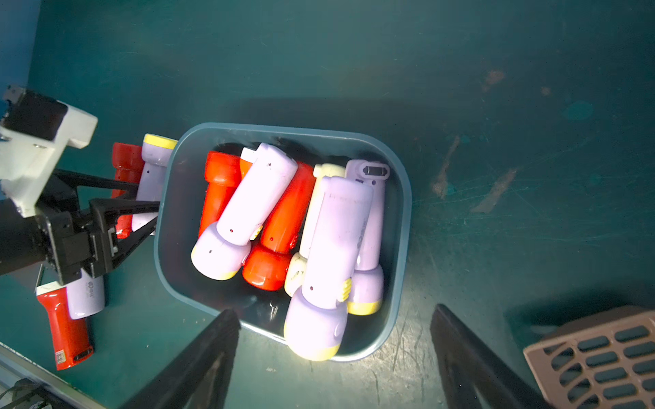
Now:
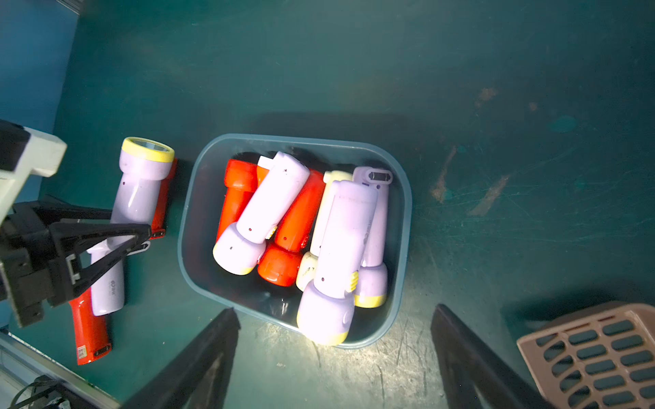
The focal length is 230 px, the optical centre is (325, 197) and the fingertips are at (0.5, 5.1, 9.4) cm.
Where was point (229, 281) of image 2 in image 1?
[212, 285]
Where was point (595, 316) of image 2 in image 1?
[609, 323]
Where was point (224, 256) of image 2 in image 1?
[202, 261]
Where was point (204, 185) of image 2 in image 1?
[182, 180]
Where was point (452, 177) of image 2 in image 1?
[454, 170]
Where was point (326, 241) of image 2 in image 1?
[315, 243]
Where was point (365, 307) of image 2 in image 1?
[359, 315]
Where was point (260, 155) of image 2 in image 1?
[243, 146]
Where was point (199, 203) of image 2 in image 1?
[177, 200]
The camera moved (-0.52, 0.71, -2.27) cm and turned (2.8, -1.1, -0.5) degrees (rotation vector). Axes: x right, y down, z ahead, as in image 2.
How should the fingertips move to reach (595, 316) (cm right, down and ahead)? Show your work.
Match in image 1: (609, 323)
Lens distortion: small
With the camera's turn undone = (609, 323) rotated by (-2.8, 1.1, 0.5) degrees = (628, 344)
Disparity in x = 628 − 595 = 33 px
Pixels from centre = 628 − 325 = 303 px
Depth = (focal length × move right − pixels from centre × move ahead) ÷ disparity = (230 × (-0.52) − 303 × (-2.27)) ÷ 33 = (-119.6 − (-687.81)) ÷ 33 = 568.21 ÷ 33 = 17.2 cm
Right of the camera ≈ 20.2 cm
Down from the camera ≈ 8.4 cm
From the fingertips = (right, down, depth) − fingertips = (20.2, 8.4, 17.2) − (0.5, 5.1, 9.4) = (19.7, 3.3, 7.8) cm
Between the fingers? no
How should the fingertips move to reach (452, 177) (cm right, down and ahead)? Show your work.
Match in image 1: (454, 170)
Lens distortion: small
With the camera's turn undone = (454, 170) rotated by (-2.8, 1.1, 0.5) degrees = (459, 182)
Disparity in x = 459 − 452 = 7 px, too small to triangulate
Depth ≈ 24.0 cm
Right of the camera ≈ 13.2 cm
Down from the camera ≈ -1.9 cm
From the fingertips = (right, down, depth) − fingertips = (13.2, -1.9, 24.0) − (0.5, 5.1, 9.4) = (12.7, -7.0, 14.6) cm
Between the fingers? no
